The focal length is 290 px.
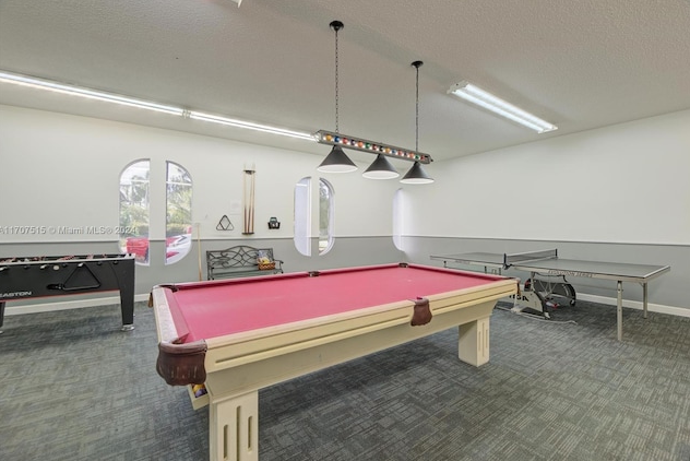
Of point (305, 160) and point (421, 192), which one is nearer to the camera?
point (305, 160)

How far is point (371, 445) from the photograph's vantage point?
1.69 meters

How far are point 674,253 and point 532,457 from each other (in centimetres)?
445

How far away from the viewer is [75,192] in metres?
4.33

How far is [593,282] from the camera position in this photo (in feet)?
15.6

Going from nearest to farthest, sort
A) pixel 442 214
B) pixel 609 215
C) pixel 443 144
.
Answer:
pixel 609 215, pixel 443 144, pixel 442 214

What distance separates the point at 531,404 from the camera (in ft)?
6.76

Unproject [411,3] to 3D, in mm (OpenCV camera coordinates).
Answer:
(476, -1639, 2119)

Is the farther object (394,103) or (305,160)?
(305,160)

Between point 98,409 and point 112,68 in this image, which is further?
point 112,68

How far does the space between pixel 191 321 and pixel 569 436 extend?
231 cm

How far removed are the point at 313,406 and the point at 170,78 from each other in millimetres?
3494

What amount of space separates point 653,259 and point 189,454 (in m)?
5.99

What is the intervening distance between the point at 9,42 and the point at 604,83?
5.82 meters

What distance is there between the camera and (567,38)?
2.48 meters

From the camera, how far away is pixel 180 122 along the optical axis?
459 centimetres

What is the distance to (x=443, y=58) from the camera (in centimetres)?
279

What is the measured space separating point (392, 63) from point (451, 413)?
3020 mm

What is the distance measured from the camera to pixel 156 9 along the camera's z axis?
217cm

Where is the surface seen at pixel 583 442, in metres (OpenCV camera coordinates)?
(1.38, 1.23, 1.69)

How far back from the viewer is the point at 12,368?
251 centimetres

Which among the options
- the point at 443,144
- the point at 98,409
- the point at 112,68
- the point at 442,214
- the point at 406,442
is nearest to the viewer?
the point at 406,442

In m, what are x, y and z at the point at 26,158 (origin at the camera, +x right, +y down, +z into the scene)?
(-4.42, -1.00, 4.06)
